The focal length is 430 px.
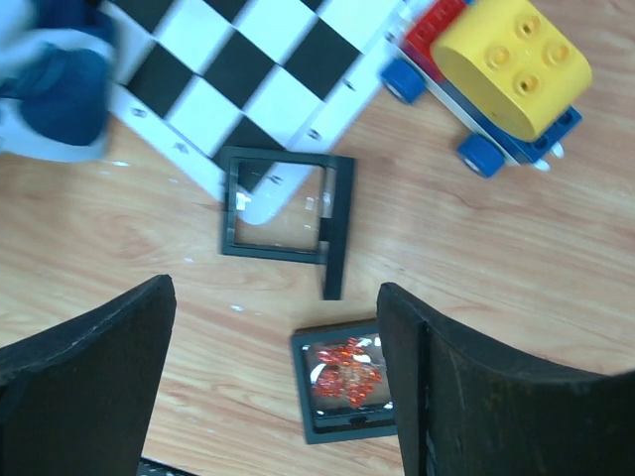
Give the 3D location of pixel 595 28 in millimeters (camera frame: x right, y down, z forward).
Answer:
(162, -122, 256)

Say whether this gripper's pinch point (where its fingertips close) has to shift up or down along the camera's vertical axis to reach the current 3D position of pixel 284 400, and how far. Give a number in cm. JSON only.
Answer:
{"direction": "down", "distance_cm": 9.8}

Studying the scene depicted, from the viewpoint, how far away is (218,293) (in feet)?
0.953

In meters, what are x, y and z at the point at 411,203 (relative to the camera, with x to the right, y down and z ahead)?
(0.059, -0.022, 0.276)

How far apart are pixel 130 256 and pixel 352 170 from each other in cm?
16.4

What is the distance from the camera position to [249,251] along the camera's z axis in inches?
10.86

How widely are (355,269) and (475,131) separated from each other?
0.364ft

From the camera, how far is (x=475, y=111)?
0.746 ft

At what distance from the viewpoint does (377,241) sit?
0.921 feet

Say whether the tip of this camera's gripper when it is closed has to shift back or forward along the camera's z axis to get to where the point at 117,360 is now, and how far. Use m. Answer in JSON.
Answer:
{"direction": "back", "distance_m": 0.049}

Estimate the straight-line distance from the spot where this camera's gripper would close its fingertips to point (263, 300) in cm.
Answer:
14.6

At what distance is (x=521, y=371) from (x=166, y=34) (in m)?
0.275

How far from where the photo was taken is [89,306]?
296 mm

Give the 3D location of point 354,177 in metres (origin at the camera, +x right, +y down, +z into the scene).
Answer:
(0.022, -0.036, 0.257)

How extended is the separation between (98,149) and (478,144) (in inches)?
9.20

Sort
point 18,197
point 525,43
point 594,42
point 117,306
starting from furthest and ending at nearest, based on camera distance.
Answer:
point 18,197 → point 594,42 → point 525,43 → point 117,306

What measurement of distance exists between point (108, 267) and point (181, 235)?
0.059m

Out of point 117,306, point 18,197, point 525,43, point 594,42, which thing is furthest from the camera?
point 18,197

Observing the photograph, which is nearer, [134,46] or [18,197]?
[134,46]

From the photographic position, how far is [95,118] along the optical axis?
252 mm

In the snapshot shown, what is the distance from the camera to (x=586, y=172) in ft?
0.885

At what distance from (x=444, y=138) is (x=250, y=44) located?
0.441ft

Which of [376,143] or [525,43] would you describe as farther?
[376,143]

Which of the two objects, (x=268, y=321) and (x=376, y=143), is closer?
(x=376, y=143)

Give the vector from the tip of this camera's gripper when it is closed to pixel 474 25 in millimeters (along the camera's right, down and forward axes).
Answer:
(82, -107, 35)

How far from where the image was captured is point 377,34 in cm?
25.8

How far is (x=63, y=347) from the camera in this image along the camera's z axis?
8.2 centimetres
